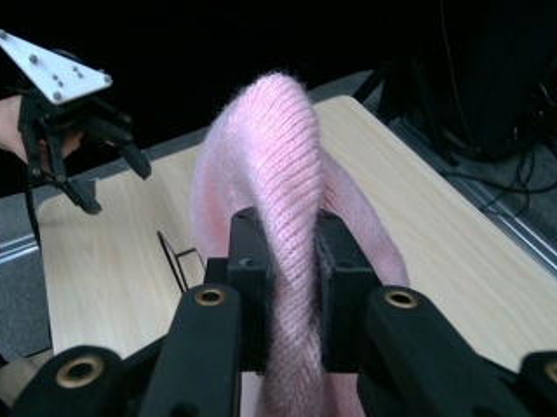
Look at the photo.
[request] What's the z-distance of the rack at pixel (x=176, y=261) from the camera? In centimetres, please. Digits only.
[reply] 51
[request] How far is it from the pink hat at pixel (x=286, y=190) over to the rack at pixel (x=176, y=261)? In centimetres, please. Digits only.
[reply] 45
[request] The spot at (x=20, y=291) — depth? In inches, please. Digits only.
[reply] 47
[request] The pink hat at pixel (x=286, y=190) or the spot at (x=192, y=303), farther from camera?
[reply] pink hat at pixel (x=286, y=190)
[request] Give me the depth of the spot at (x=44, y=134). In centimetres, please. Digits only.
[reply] 35
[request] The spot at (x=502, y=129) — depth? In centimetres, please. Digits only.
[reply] 145
